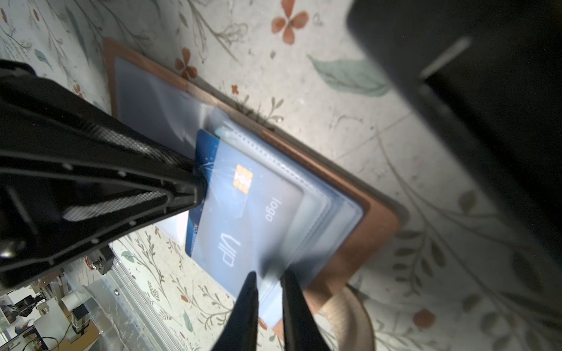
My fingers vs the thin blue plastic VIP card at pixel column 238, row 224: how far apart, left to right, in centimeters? The arm's lateral step to align the jaws with the thin blue plastic VIP card at pixel column 238, row 224 is 1.7 centimetres to the left.
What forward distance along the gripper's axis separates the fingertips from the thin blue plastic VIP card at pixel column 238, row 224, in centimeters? Measured along the approach axis, the fingertips are short of the thin blue plastic VIP card at pixel column 238, row 224 by 1.3 centimetres.
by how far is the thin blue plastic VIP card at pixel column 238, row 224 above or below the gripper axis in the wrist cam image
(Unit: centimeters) In the wrist view, the vertical jog that puts the tool tip in line with the thin blue plastic VIP card at pixel column 238, row 224 is 2.3 centimetres up.
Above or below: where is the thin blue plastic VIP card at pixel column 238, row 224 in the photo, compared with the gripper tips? In the photo, the thin blue plastic VIP card at pixel column 238, row 224 is above the gripper tips.
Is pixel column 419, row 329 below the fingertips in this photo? Yes.
